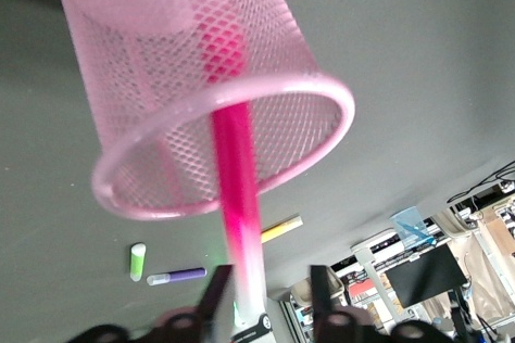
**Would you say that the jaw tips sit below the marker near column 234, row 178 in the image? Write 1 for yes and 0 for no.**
1.

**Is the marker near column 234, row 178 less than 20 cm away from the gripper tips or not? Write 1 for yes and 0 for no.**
1

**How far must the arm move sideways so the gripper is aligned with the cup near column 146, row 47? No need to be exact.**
Probably 3 cm left.

